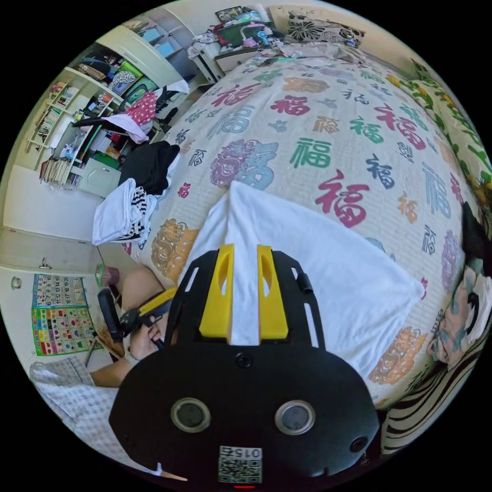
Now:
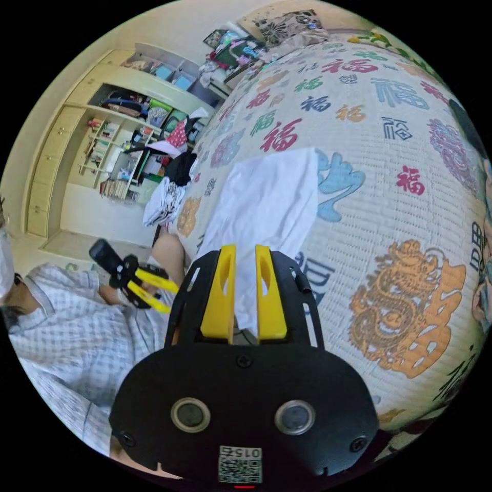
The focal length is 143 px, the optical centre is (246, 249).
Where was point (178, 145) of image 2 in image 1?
[142, 122]
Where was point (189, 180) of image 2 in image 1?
[166, 186]
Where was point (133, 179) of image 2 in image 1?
[77, 159]
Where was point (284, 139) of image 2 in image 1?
[349, 208]
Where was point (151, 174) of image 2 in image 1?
[97, 152]
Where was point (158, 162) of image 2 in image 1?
[108, 138]
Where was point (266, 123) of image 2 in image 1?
[319, 159]
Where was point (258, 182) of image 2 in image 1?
[316, 257]
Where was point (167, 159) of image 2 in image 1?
[120, 135]
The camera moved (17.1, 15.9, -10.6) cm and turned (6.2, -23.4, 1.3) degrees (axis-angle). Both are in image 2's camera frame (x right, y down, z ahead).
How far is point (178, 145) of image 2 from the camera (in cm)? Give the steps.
Same point in image 1: (142, 122)
Lens distortion: too large to triangulate
Estimated depth: about 83.7 cm
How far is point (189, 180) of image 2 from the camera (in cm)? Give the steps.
Same point in image 1: (166, 186)
Lens distortion: too large to triangulate
Estimated depth: about 53.8 cm
